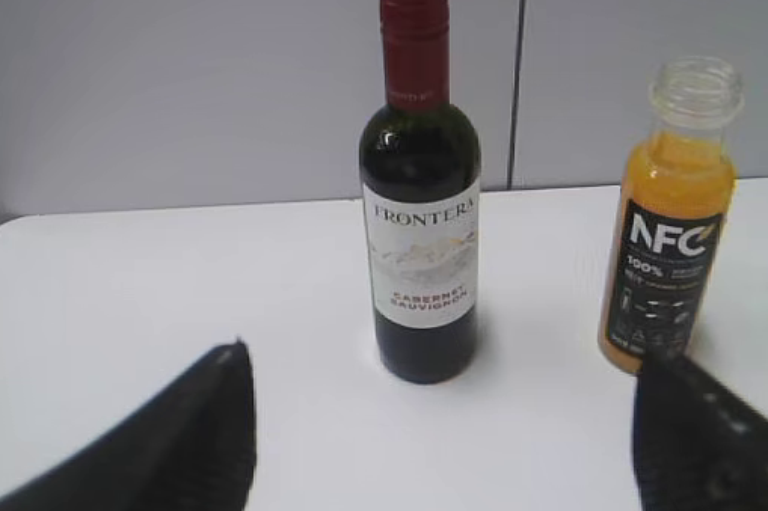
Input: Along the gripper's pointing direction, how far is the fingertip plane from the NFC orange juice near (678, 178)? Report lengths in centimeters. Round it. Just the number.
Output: 24
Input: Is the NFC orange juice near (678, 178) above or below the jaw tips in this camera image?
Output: above
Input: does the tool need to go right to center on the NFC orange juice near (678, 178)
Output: yes
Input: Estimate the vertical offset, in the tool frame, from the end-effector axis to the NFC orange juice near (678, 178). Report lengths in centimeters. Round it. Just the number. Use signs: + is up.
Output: -4
